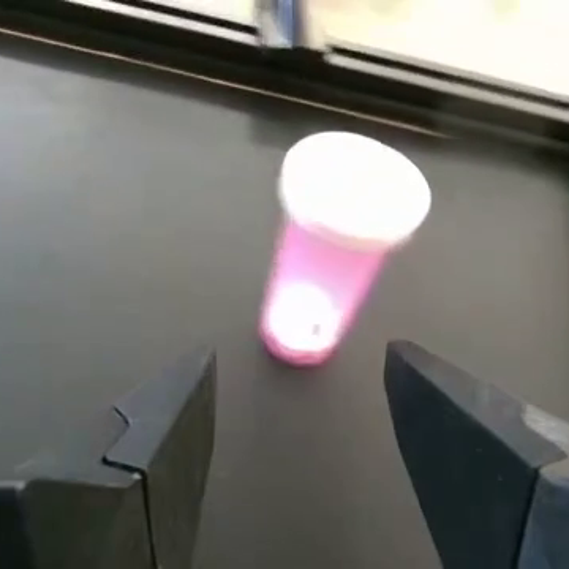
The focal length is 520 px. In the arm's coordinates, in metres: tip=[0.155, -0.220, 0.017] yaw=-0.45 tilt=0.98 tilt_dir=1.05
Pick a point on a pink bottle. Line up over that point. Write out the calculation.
Pink bottle: at (332, 247)
Going straight down, the gripper lands at: (293, 420)
Gap right in the picture ≈ 0.000 m
Gap up in the picture ≈ 0.014 m
Picture right, in the arm's axes = (cos(yaw), sin(yaw)) = (cos(-0.45), sin(-0.45)) = (0.900, -0.435)
Picture up, in the arm's axes = (-sin(yaw), cos(yaw)) = (0.435, 0.900)
Move = gap right × picture right + gap up × picture up = 0.000 × (0.900, -0.435) + 0.014 × (0.435, 0.900) = (0.006, 0.013) m
Target = tip + move = (0.155, -0.220) + (0.006, 0.013) = (0.161, -0.207) m
Length of the move = √(0.006² + 0.013²) = 0.014 m
Lined up before the move (within 0.02 m)? 0.014 < 0.02, so yes
